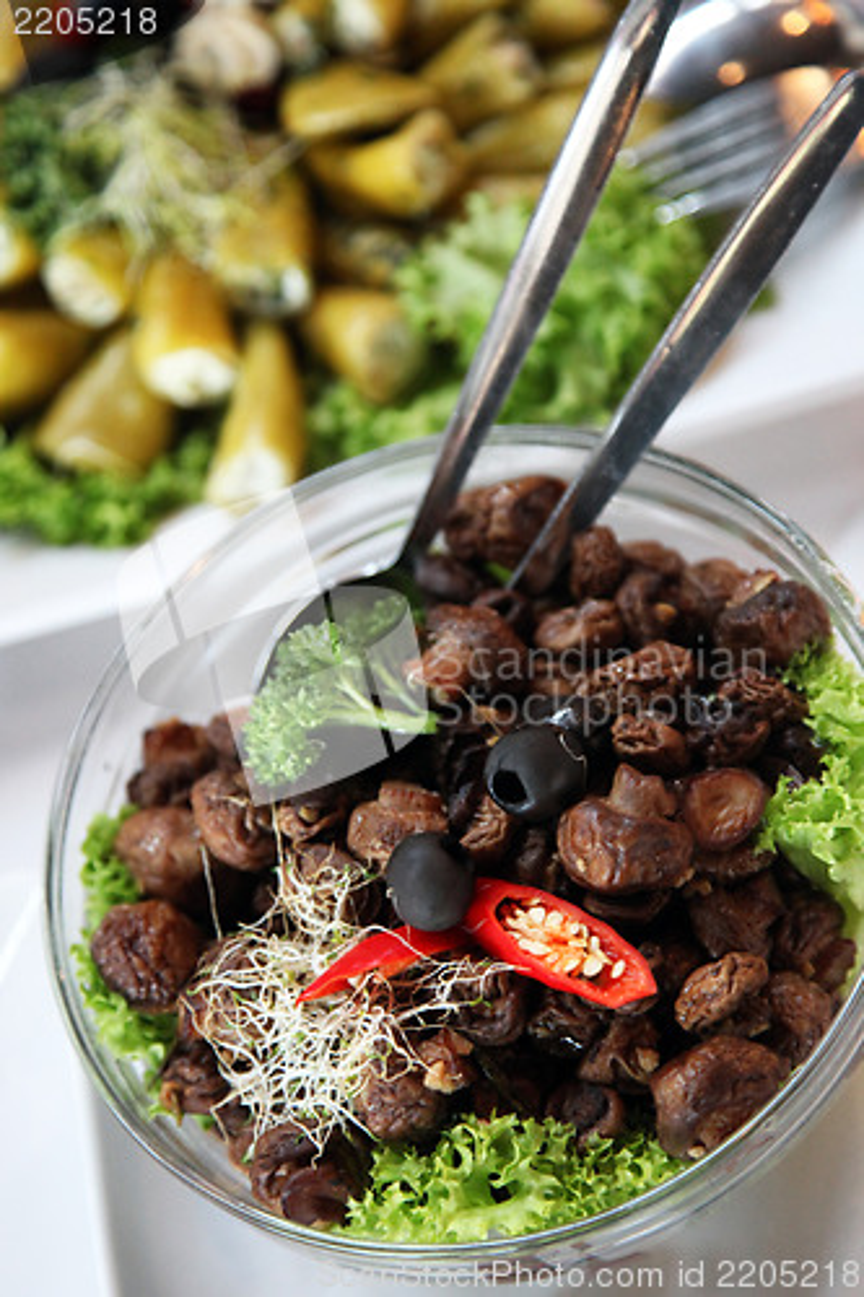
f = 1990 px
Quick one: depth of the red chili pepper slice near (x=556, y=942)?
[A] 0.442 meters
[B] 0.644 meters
A
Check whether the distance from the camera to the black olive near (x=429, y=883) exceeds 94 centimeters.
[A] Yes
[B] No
B
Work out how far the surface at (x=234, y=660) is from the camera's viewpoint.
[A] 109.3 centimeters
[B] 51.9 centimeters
B
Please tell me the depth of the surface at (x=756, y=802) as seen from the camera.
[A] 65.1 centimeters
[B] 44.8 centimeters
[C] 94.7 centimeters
B
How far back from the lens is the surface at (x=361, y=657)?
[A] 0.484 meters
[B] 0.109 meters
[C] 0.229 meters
A
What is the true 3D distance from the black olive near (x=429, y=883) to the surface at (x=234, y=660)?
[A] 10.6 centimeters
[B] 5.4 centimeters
A
